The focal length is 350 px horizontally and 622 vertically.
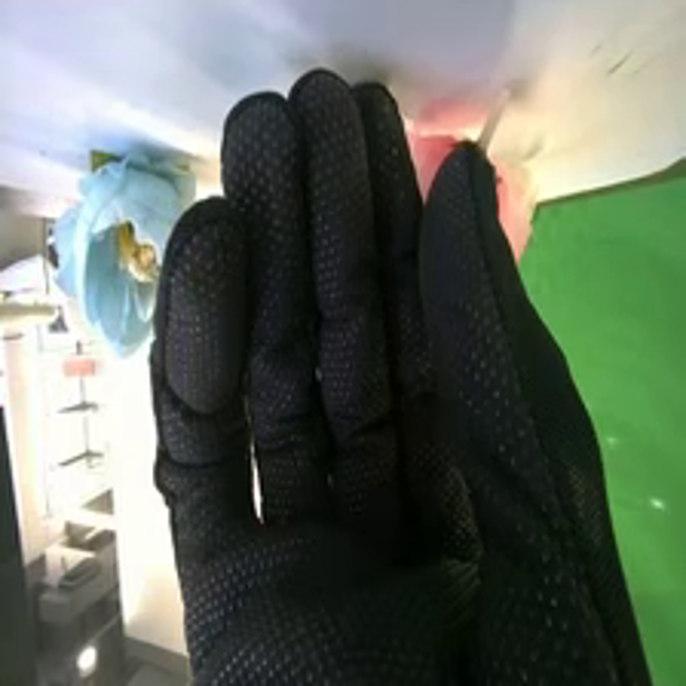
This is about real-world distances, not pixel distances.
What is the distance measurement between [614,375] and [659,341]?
125 mm

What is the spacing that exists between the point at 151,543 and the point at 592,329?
3.327 meters

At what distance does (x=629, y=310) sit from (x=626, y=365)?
9.6 cm

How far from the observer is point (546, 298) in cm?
111.2

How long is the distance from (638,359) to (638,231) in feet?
0.717

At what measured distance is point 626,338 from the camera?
1.050 m

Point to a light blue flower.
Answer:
(114,246)

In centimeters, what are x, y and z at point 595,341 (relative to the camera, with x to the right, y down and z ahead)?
(78.3, 0.2, 107.7)

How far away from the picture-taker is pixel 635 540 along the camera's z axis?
1087mm

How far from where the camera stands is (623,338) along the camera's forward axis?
1.052m

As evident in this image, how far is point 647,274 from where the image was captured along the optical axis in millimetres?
1015

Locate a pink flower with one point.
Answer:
(442, 151)

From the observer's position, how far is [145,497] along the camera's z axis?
3026 mm

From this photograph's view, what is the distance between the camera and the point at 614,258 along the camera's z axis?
104.1cm

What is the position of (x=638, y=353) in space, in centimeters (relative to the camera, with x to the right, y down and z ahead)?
(88.9, 2.3, 104.3)

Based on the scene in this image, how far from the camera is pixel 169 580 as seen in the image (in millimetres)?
2986
